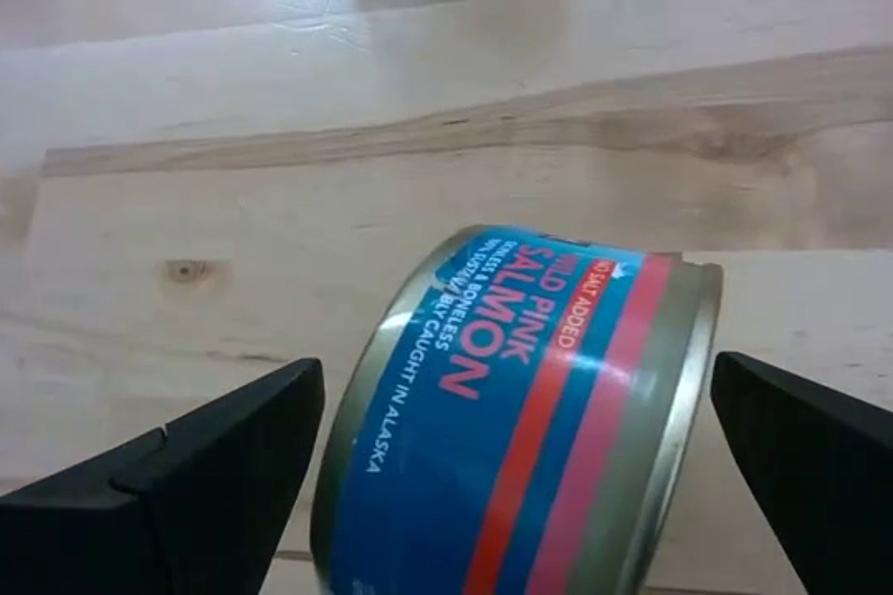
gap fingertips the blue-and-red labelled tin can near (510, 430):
0.043 metres
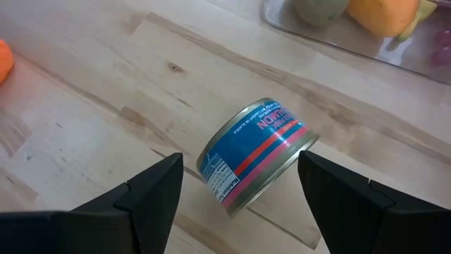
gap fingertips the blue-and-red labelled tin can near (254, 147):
0.025 metres
